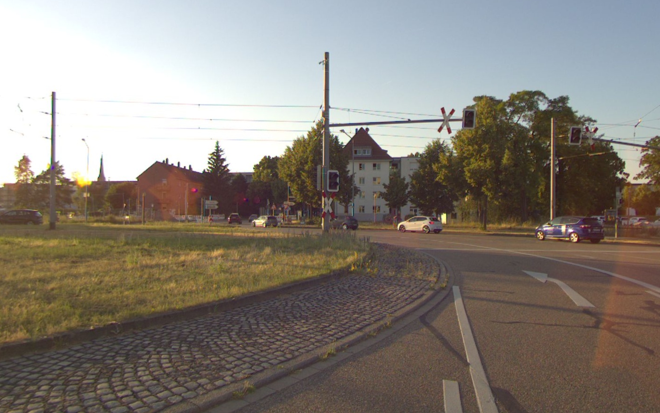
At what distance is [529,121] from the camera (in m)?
44.1

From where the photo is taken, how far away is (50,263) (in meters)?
8.73

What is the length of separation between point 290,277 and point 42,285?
154 inches

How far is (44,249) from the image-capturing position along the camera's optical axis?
36.0 feet

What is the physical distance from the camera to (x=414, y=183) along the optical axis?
59148mm

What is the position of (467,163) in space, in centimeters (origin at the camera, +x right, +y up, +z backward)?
(1169, 350, -4023)

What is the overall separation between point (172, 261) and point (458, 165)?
3824 centimetres

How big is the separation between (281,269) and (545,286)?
5137mm

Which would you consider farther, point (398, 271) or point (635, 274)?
point (635, 274)

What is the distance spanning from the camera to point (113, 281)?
7.17 m

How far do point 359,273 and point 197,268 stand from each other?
3.25 m

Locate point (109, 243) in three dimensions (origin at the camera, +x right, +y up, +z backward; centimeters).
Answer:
(-633, -101, -1288)

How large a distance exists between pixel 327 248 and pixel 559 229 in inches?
877

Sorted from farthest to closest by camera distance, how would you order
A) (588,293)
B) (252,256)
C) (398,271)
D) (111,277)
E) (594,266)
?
(594,266), (252,256), (398,271), (588,293), (111,277)

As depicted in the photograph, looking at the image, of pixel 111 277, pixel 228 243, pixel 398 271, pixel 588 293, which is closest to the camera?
pixel 111 277

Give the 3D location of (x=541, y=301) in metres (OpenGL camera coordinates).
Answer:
(3.37, -1.46, -7.64)

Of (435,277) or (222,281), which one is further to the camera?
(435,277)

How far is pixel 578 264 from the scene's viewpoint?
1292 cm

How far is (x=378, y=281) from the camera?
8546 millimetres

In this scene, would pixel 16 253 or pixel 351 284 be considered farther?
pixel 16 253

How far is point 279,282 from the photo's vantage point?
760cm

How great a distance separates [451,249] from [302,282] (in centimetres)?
1005

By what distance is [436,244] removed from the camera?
747 inches
